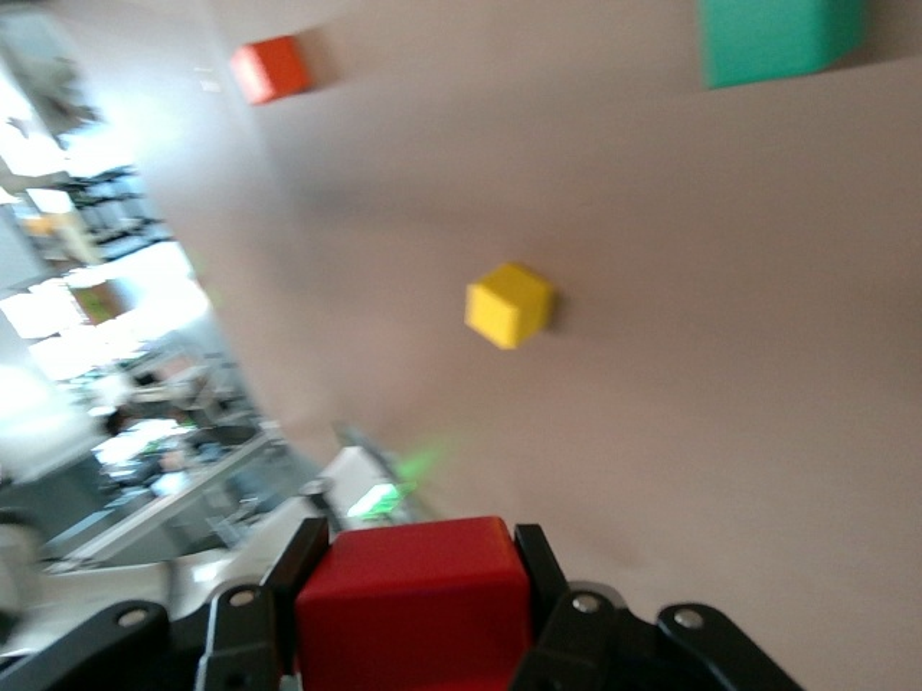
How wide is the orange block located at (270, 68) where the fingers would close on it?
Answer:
7.2 centimeters
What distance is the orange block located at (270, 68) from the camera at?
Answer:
57.2 centimeters
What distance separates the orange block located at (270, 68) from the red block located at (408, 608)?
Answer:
60.0 centimeters
